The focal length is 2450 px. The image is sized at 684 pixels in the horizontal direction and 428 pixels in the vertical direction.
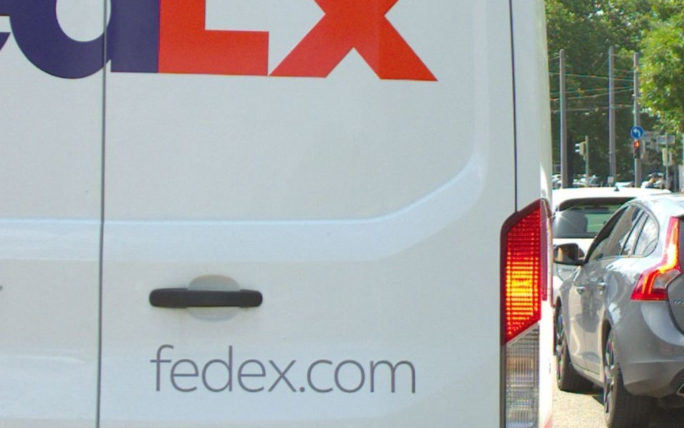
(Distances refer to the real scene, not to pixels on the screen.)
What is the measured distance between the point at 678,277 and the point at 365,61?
9.36m

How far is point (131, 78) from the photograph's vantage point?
204 inches

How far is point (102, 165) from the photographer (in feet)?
17.1

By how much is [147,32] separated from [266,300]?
2.02ft

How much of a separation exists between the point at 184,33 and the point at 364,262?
24.2 inches

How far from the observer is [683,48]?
135 feet

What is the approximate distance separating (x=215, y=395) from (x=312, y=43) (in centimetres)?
76

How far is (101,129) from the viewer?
5221mm

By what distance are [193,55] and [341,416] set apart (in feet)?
2.69

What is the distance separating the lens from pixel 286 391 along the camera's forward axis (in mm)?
5163

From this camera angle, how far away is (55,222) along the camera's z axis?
5145 mm

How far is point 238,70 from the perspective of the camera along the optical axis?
5.18 m

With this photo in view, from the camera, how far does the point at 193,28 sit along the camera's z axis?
17.1 ft

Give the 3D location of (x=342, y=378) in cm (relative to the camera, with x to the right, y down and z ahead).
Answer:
(0, 34, 515)

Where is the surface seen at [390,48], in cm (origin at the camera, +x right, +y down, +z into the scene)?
(10, -35, 526)

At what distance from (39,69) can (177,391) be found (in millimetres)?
738

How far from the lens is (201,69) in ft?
17.0

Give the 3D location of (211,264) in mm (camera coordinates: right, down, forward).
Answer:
(-277, 106, 5200)
